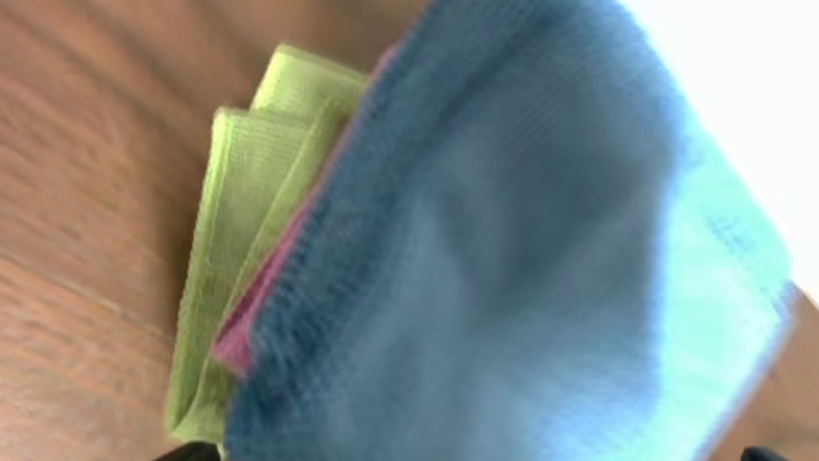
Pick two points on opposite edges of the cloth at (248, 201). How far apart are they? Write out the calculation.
Actual span ≈ 12.8 cm
Endpoints: (166, 408), (308, 54)
Apparent span = sqrt((308 - 166)^2 + (408 - 54)^2) = 381 px
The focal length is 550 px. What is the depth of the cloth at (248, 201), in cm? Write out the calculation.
Depth = focal length * actual span / apparent span = 550 * 12.8 / 381 = 18.5 cm
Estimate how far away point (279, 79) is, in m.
0.190
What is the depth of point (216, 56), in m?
0.183
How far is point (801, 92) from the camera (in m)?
0.270
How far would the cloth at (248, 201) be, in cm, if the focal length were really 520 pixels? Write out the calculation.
Depth = focal length * actual span / apparent span = 520 * 12.8 / 381 = 17.5 cm
